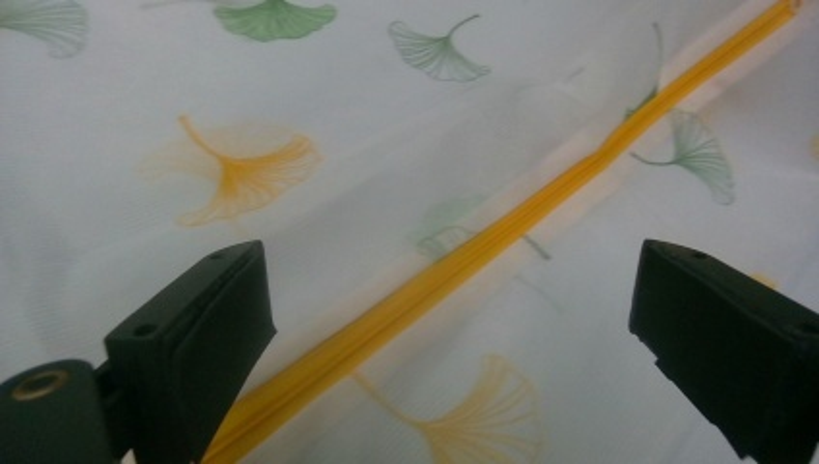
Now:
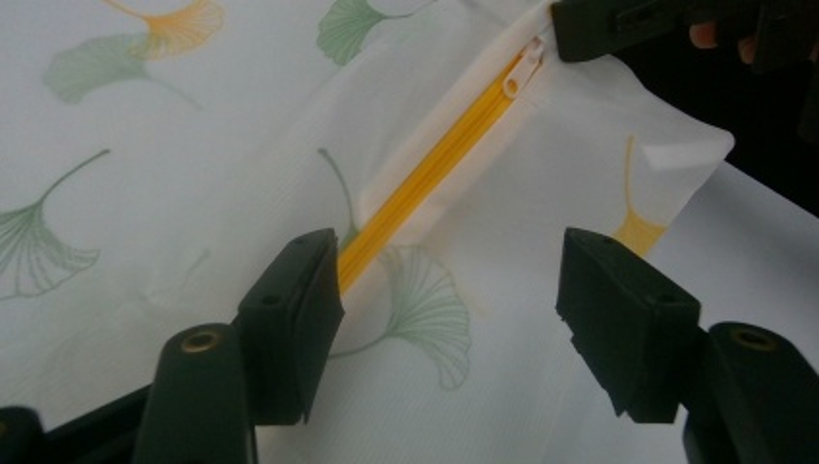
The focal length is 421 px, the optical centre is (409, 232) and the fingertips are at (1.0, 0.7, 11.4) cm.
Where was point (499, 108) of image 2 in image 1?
[781, 19]
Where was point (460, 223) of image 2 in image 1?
[728, 106]
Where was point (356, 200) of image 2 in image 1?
[661, 69]
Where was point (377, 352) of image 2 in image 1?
[667, 170]
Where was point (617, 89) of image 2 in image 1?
out of view
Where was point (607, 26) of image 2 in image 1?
out of view
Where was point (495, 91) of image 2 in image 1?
[781, 6]
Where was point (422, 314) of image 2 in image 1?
[695, 158]
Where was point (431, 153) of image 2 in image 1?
[722, 44]
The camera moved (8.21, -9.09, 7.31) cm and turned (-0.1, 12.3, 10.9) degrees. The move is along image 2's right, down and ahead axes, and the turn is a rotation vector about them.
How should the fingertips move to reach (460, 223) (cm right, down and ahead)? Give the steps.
In image 1: (728, 106)
Lens distortion: small
Corrected for the turn = (728, 106) rotated by (0.1, -12.3, -10.9) degrees = (580, 77)
Disparity in y = 77 - 223 = -146 px
Pixels from centre = 77 - 232 = -155 px
Depth = (focal length * move down - pixels from centre * move ahead) / disparity = (421 * (-9.09) - (-155) * 7.31) / (-146) = (-3826.89 - (-1133.05)) / (-146) = -2693.84 / (-146) = 18.5 cm
Right of the camera = (x - centre x) * depth / focal length = (460 - 409) * 18.5 / 421 = 2.2 cm
Down from the camera = (y - centre y) * depth / focal length = (223 - 232) * 18.5 / 421 = -0.4 cm
From the fingertips = (right, down, depth) - fingertips = (2.2, -0.4, 18.5) - (1.0, 0.7, 11.4) = (1.2, -1.1, 7.1) cm
Between the fingers? no
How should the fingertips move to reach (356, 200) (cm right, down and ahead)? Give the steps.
In image 1: (661, 69)
Lens distortion: small
Corrected for the turn = (661, 69) rotated by (0.1, -12.3, -10.9) degrees = (520, 50)
Disparity in x = 520 - 356 = 164 px
Pixels from centre = 520 - 409 = 111 px
Depth = (focal length * move right - pixels from centre * move ahead) / disparity = (421 * 8.21 - 111 * 7.31) / 164 = (3456.41 - 811.41) / 164 = 2645 / 164 = 16.1 cm
Right of the camera = (x - centre x) * depth / focal length = (356 - 409) * 16.1 / 421 = -2.0 cm
Down from the camera = (y - centre y) * depth / focal length = (200 - 232) * 16.1 / 421 = -1.2 cm
From the fingertips = (right, down, depth) - fingertips = (-2.0, -1.2, 16.1) - (1.0, 0.7, 11.4) = (-3.0, -1.9, 4.7) cm
Between the fingers? no
